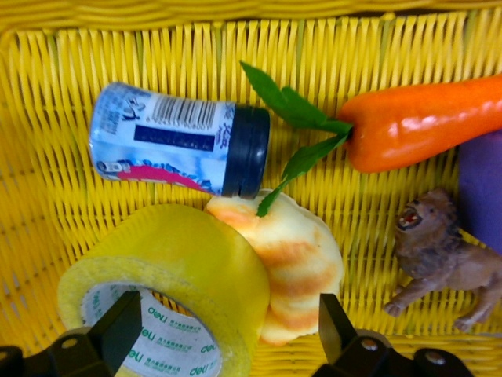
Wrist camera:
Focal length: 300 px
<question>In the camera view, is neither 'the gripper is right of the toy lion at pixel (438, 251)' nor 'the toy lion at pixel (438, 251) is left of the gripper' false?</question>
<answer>no</answer>
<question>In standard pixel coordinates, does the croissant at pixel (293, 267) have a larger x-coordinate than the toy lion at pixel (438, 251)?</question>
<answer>no</answer>
